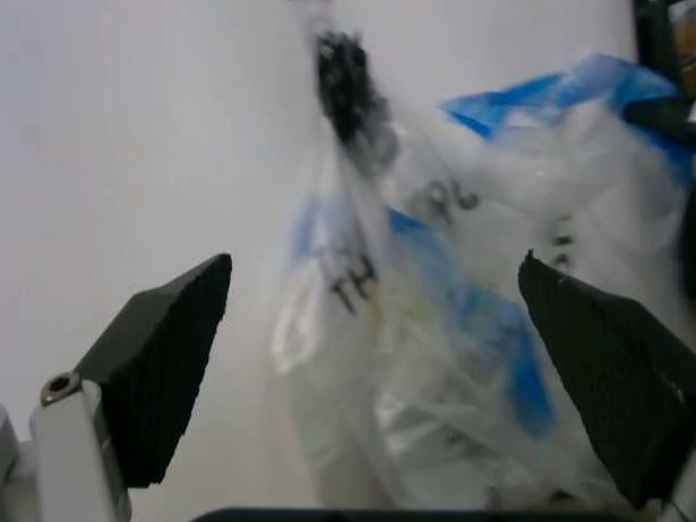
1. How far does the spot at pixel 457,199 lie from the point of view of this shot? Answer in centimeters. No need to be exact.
45 centimeters
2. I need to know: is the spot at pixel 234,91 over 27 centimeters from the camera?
Yes
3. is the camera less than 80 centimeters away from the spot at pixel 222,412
Yes
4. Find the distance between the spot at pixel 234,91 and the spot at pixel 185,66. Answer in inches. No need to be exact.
2 inches
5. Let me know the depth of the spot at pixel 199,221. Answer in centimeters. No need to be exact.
37 centimeters
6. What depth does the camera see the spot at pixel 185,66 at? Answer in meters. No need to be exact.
0.36 meters
